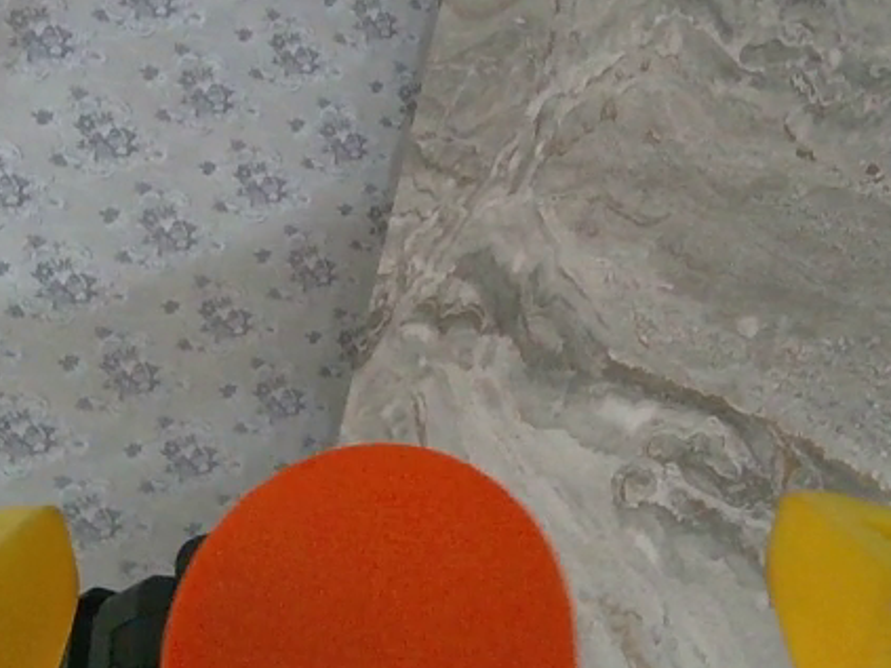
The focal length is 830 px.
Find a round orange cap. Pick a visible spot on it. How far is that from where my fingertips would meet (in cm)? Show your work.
Where the fingertips would meet: pixel (420, 540), depth ≈ 9.3 cm
Round orange cap: pixel (369, 584), depth ≈ 10.2 cm
Ahead = object depth - fingertip depth = 10.2 - 9.3 = 0.9 cm
Right of the fingertips ≈ -0.6 cm
Down from the fingertips ≈ 0.9 cm
Total distance = √(ahead² + right² + down²) = √(0.9² + (-0.6)² + 0.9²) = 1.4 cm
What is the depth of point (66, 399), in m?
0.624
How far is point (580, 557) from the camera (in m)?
0.422
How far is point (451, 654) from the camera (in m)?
0.097
